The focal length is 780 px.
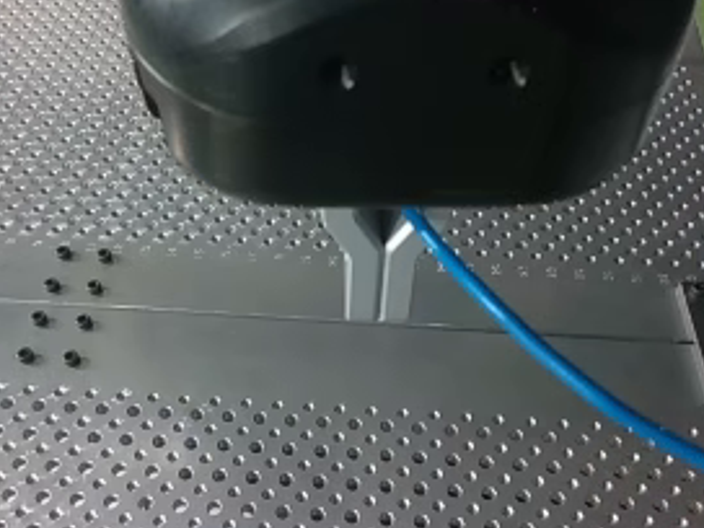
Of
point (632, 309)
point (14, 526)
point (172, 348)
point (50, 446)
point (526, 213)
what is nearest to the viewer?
point (14, 526)

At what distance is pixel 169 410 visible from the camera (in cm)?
49.1

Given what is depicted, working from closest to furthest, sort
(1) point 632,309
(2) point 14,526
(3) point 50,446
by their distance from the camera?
(2) point 14,526
(3) point 50,446
(1) point 632,309

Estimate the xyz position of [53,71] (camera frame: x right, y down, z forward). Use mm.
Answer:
(-272, -176, 709)

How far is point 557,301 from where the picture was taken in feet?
1.848

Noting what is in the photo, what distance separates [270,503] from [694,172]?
440 mm

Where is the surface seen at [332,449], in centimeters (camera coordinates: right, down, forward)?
(-1.2, 11.3, 47.9)

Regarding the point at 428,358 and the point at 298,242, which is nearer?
the point at 428,358

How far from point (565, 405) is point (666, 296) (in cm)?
12.7

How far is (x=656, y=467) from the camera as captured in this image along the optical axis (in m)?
0.484

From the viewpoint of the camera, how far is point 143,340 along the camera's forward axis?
1.720 ft

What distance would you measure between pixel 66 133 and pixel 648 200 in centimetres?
47.8

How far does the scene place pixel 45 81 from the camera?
0.700 metres

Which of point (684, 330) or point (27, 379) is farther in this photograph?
point (684, 330)

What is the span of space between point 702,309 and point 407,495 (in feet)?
0.834

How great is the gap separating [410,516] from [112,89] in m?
0.459

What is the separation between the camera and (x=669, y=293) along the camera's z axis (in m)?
0.573

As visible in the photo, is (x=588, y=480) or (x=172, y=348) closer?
(x=588, y=480)

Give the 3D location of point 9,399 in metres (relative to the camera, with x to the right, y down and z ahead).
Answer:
(-0.218, 0.086, 0.491)

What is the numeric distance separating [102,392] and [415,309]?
0.217m

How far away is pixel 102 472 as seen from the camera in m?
0.462

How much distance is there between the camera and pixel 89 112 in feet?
2.216

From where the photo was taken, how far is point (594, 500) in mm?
468
